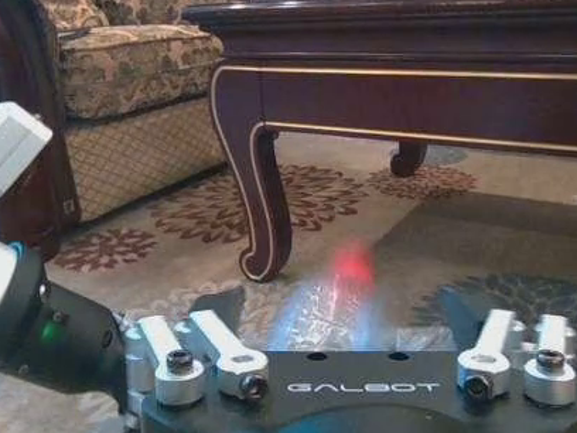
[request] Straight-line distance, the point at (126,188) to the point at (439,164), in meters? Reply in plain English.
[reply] Straight-line distance, the point at (126,188) to the point at (439,164): 0.92m.
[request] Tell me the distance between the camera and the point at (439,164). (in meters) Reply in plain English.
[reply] The camera sees the point at (439,164) at a depth of 1.69m.
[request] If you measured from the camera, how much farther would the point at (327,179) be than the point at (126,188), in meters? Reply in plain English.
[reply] The depth of the point at (327,179) exceeds that of the point at (126,188) by 0.24m.
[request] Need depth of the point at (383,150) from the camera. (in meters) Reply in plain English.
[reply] The point at (383,150) sits 1.88m from the camera.
